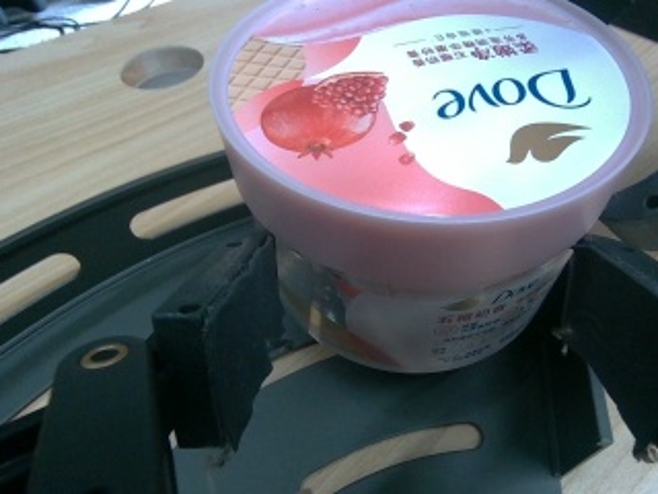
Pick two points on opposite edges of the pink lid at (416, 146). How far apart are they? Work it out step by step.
True size ≈ 7.3 cm
Endpoints: (227, 146), (640, 146)
Size in pixels = 640 − 227 = 413 px
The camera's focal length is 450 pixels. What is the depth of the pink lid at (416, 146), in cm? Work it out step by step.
Depth = focal length × true size ÷ size in pixels = 450 × 7.3 ÷ 413 = 8.0 cm
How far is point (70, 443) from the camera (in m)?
0.050
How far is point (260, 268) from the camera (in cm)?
8.3
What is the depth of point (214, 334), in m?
0.069
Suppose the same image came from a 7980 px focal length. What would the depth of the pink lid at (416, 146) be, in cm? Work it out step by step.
Depth = focal length × true size ÷ size in pixels = 7980 × 7.3 ÷ 413 = 141.1 cm
